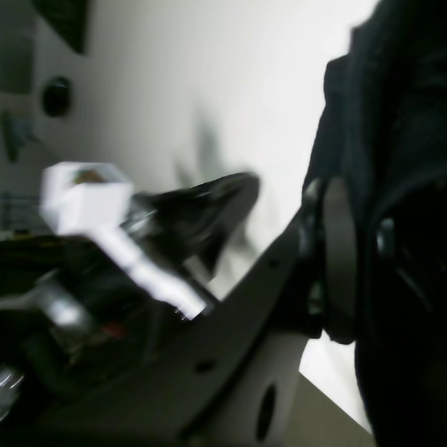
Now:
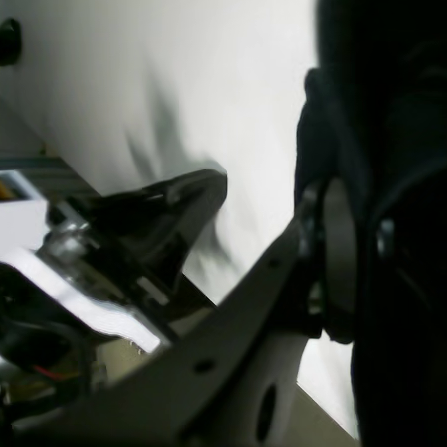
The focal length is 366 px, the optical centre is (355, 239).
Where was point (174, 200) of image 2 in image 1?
[217, 196]
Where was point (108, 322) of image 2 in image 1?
[162, 291]
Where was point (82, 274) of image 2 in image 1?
[148, 250]
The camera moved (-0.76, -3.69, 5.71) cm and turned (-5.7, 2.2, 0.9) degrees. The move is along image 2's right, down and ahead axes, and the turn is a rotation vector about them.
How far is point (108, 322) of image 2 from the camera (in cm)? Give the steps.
Match in image 1: (162, 291)
Lens distortion: small
Without the rotation = (162, 291) rotated by (5.7, -2.2, -0.9) degrees = (146, 258)
Shift in y = 258 - 322 = -64 px
Pixels from centre = 258 - 239 = 19 px
Depth = (focal length * move down - pixels from centre * move ahead) / shift = (366 * (-3.69) - 19 * 5.71) / (-64) = (-1350.54 - 108.49) / (-64) = -1459.03 / (-64) = 22.8 cm
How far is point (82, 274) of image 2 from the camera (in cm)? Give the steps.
Match in image 1: (148, 250)
Lens distortion: small
Without the rotation = (148, 250) rotated by (5.7, -2.2, -0.9) degrees = (129, 217)
Shift in y = 217 - 274 = -57 px
Pixels from centre = 217 - 239 = -22 px
Depth = (focal length * move down - pixels from centre * move ahead) / shift = (366 * (-3.69) - (-22) * 5.71) / (-57) = (-1350.54 - (-125.62)) / (-57) = -1224.92 / (-57) = 21.5 cm
